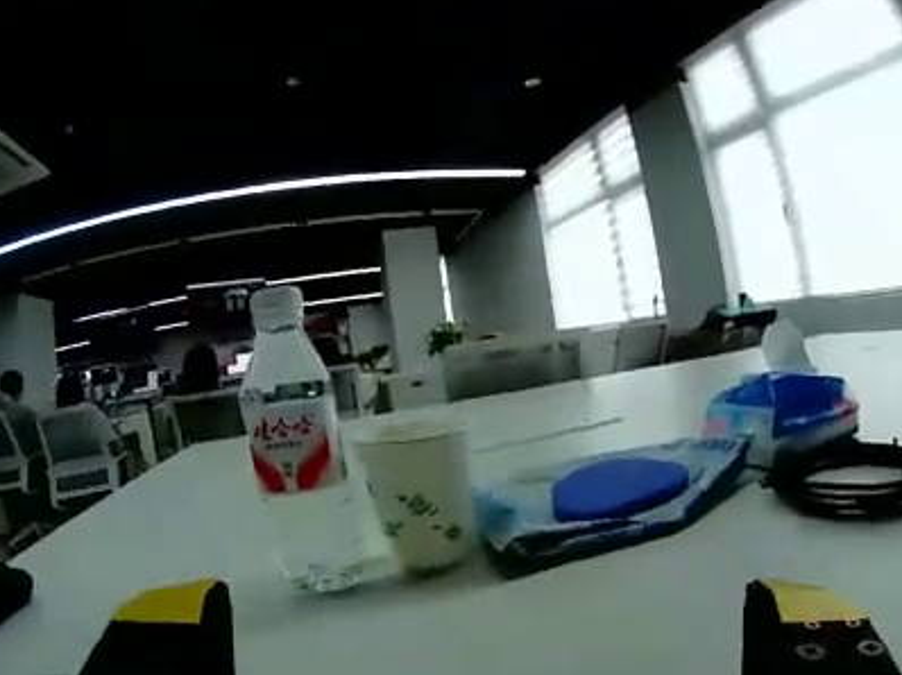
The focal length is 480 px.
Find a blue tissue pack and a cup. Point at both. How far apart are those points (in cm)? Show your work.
Blue tissue pack: pixel (569, 510), depth ≈ 31.0 cm
Cup: pixel (413, 460), depth ≈ 25.9 cm
Offset across the image ≈ 10.5 cm
Depth offset = 31.0 − 25.9 = 5.1 cm
Straight-line distance = √(offset across the image² + depth offset²) = √(10.5² + 5.1²) = 11.7 cm
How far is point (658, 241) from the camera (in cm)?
350.8
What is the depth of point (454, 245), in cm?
603.7
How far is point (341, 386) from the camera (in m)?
2.971
